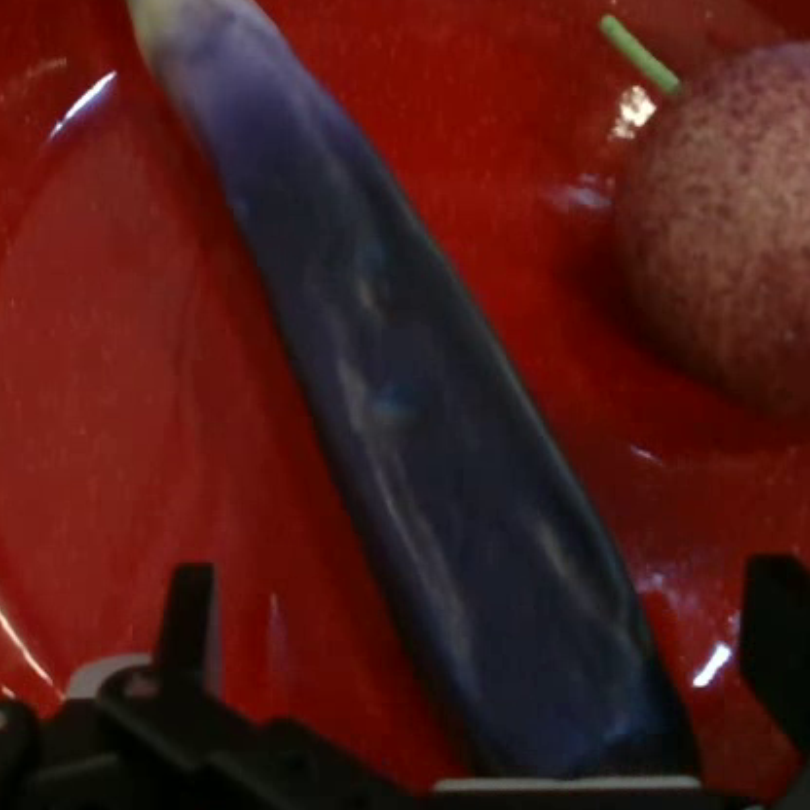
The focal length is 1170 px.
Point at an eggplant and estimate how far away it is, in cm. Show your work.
Position in the image: (497, 565)
Opposite edges: (304, 393), (479, 311)
Size in the image = sqrt((479 - 304)^2 + (393 - 311)^2) = 193 px
Physical size: about 3.5 cm
Depth = focal length * physical size / size in the image = 1170 * 3.5 / 193 = 21.2 cm
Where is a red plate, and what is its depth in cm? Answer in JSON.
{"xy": [16, 392], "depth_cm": 25.2}
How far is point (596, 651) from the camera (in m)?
0.189
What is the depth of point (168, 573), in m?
0.238
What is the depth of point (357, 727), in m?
0.226
